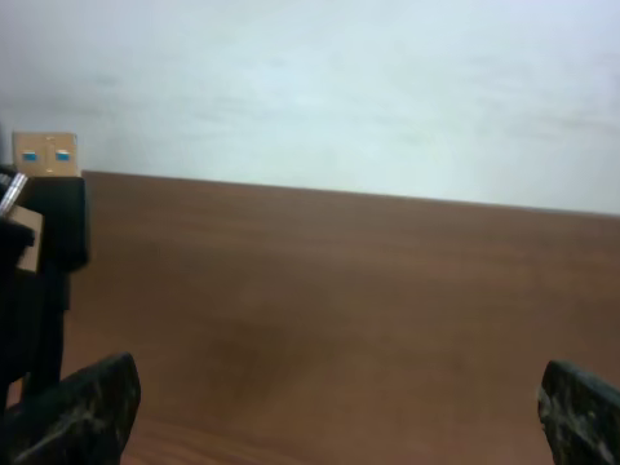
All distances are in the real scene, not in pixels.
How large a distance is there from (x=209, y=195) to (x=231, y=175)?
0.05 m

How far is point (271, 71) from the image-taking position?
550mm

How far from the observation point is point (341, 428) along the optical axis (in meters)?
0.38

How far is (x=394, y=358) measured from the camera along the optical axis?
429 millimetres

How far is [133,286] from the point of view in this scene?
21.95 inches

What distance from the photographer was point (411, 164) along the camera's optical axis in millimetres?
580

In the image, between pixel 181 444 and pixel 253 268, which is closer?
pixel 181 444

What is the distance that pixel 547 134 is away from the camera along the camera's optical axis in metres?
0.49

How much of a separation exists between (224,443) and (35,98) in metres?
0.64

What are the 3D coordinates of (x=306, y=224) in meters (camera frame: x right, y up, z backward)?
(-0.003, 0.012, -0.606)

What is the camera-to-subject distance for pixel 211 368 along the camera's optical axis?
0.45 metres

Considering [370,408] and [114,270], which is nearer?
[370,408]

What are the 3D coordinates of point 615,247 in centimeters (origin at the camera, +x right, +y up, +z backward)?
(38.4, -1.9, -49.5)

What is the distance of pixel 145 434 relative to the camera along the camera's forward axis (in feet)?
1.33

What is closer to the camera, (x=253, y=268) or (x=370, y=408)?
(x=370, y=408)

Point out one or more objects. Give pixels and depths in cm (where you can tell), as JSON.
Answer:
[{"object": "blue-tipped USB plug", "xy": [45, 155]}, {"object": "pale wall", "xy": [384, 91], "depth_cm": 52.2}]

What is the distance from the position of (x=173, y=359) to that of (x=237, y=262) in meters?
0.15

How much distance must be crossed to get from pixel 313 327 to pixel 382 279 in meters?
0.11
